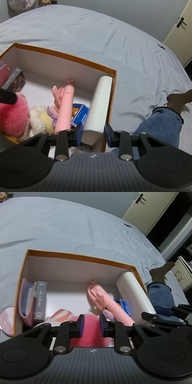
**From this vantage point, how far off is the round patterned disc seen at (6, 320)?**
16.2 cm.

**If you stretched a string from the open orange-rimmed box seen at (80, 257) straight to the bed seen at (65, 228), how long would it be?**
About 30.6 cm.

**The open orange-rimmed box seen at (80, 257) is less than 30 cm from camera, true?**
yes

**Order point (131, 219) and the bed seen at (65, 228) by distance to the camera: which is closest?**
Should be the bed seen at (65, 228).

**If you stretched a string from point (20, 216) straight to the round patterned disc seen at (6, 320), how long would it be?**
Roughly 49.4 cm in a straight line.

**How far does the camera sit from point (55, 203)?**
59.8 cm, roughly.

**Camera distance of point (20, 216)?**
I'd say 35.6 cm.

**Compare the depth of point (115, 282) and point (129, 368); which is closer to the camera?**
That's point (129, 368).

